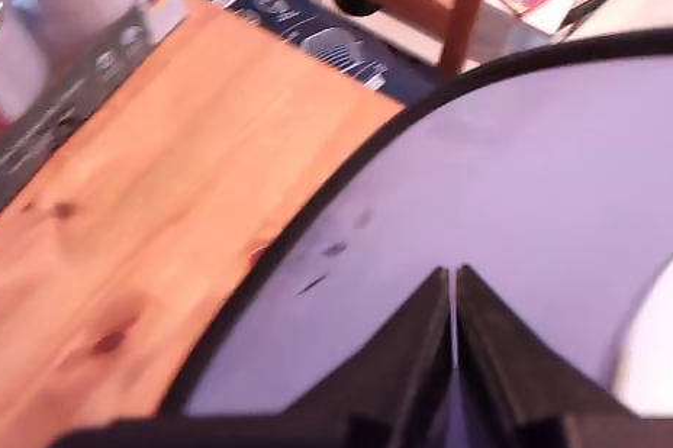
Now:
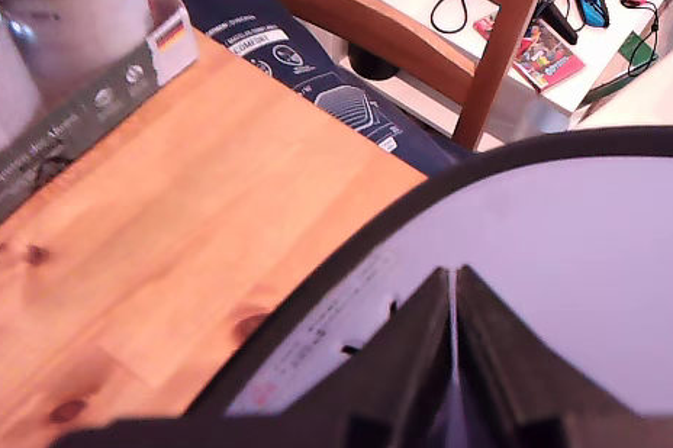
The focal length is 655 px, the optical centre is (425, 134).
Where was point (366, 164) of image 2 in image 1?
[355, 103]
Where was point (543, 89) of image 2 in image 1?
[522, 13]
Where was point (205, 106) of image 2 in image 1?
[199, 60]
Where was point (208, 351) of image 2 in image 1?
[228, 280]
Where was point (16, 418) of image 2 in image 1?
[67, 350]
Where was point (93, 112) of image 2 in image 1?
[98, 74]
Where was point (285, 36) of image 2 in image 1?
out of view
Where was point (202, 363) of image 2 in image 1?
[225, 290]
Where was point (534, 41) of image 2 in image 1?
out of view
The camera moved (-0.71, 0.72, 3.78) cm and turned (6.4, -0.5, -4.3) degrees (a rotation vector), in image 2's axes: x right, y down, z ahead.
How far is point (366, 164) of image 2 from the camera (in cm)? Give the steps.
Same point in image 1: (355, 103)
Lens distortion: small
With the camera's turn undone = (355, 103) rotated by (-6.4, 0.5, 4.3) degrees = (361, 171)
Disparity in y = 171 − 164 = 7 px, too small to triangulate
Depth ≈ 49.7 cm
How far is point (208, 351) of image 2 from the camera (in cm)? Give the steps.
Same point in image 1: (228, 280)
Lens distortion: small
With the camera's turn undone = (228, 280) rotated by (-6.4, 0.5, 4.3) degrees = (215, 343)
Disparity in y = 343 − 351 = -8 px, too small to triangulate
Depth ≈ 39.2 cm
